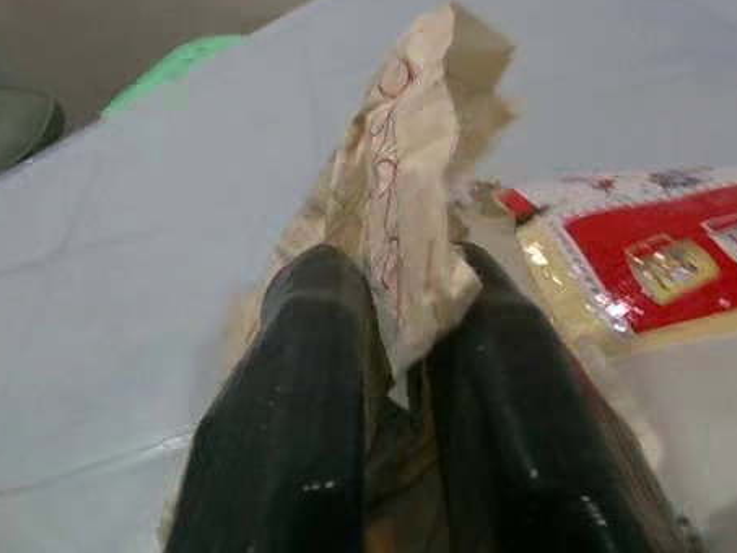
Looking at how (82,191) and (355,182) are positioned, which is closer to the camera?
(355,182)

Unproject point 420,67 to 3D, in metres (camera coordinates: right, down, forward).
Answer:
(0.008, -0.034, 0.106)

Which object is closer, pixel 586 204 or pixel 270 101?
pixel 586 204

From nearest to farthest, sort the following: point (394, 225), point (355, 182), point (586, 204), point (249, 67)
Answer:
point (394, 225)
point (355, 182)
point (586, 204)
point (249, 67)

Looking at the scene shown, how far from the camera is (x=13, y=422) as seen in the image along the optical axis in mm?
203

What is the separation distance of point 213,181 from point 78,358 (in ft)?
0.360

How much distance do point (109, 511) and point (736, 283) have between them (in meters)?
0.165

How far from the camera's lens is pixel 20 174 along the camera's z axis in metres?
0.339

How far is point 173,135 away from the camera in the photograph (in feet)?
1.134

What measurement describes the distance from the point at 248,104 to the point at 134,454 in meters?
0.228

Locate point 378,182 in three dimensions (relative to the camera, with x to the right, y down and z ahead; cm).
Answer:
(0.1, -1.4, 10.0)

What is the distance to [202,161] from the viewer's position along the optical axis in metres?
0.317

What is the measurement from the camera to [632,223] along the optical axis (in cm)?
17.6

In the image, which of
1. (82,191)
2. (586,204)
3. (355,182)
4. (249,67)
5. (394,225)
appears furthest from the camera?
(249,67)

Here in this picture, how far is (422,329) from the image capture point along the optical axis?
0.236 feet

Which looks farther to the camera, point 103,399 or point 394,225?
point 103,399

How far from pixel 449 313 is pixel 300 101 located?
0.997ft

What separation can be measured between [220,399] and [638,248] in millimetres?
129

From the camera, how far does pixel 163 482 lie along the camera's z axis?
0.178 meters

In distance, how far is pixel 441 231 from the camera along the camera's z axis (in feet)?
0.251

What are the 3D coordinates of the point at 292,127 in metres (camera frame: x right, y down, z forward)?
(-0.039, -0.076, 0.330)

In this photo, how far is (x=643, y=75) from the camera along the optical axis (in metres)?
0.314

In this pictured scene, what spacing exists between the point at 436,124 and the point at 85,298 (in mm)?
194
